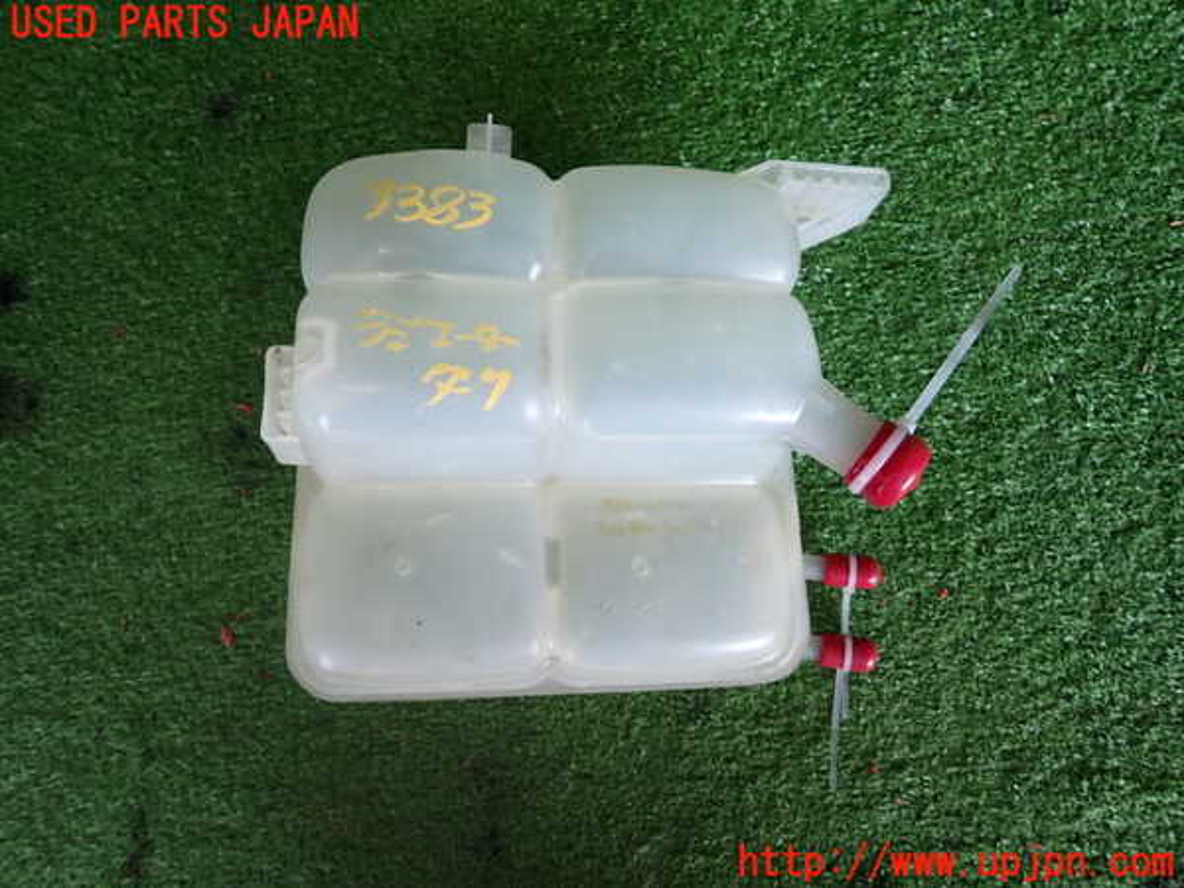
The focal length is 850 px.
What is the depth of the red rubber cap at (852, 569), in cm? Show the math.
Opposite edges: (822, 570), (883, 575)
Physical span ≈ 2.7 cm
Span in pixels = sqrt((883 - 822)^2 + (575 - 570)^2) = 61 px
Distance = focal length * physical span / span in pixels = 850 * 2.7 / 61 = 37.6 cm
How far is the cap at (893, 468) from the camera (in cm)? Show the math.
Opposite edges: (918, 435), (866, 502)
Physical span ≈ 3.8 cm
Span in pixels = sqrt((918 - 866)^2 + (502 - 435)^2) = 85 px
Distance = focal length * physical span / span in pixels = 850 * 3.8 / 85 = 38.0 cm
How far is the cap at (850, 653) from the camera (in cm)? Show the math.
Opposite edges: (815, 649), (879, 657)
Physical span ≈ 2.8 cm
Span in pixels = sqrt((879 - 815)^2 + (657 - 649)^2) = 64 px
Distance = focal length * physical span / span in pixels = 850 * 2.8 / 64 = 37.2 cm
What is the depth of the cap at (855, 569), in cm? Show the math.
Opposite edges: (821, 570), (883, 574)
Physical span ≈ 2.8 cm
Span in pixels = sqrt((883 - 821)^2 + (574 - 570)^2) = 62 px
Distance = focal length * physical span / span in pixels = 850 * 2.8 / 62 = 38.4 cm
